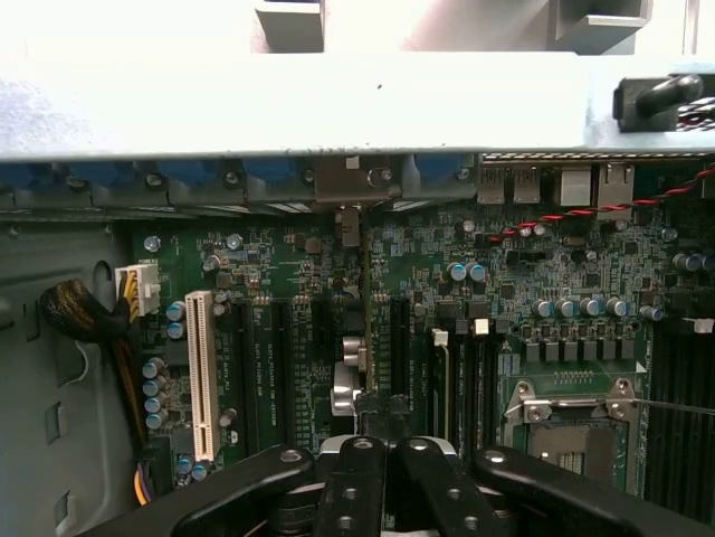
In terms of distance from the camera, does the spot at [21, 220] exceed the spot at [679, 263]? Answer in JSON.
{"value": false}
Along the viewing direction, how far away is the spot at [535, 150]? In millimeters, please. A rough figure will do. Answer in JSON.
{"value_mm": 78}
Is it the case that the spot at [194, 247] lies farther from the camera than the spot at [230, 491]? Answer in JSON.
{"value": true}
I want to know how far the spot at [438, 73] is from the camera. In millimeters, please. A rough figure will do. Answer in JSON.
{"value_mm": 75}
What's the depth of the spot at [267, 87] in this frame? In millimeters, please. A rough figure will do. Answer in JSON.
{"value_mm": 74}
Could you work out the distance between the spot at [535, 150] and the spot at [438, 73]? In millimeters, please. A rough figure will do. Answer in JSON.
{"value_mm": 22}
